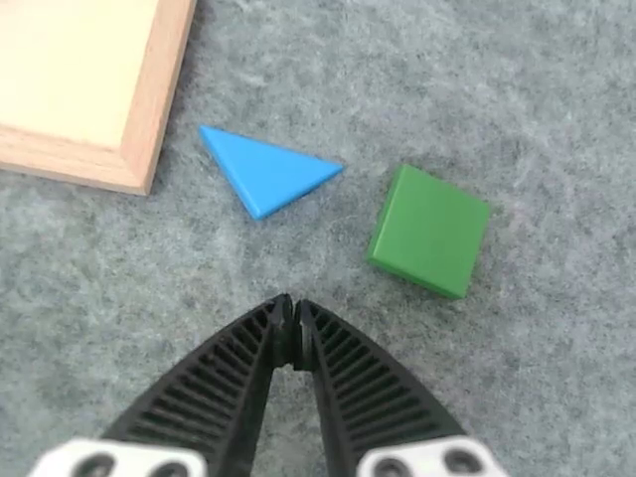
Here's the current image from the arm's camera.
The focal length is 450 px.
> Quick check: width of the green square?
~0.036 metres.
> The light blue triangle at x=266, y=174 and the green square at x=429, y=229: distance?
~0.057 metres.
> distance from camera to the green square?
~0.152 metres.
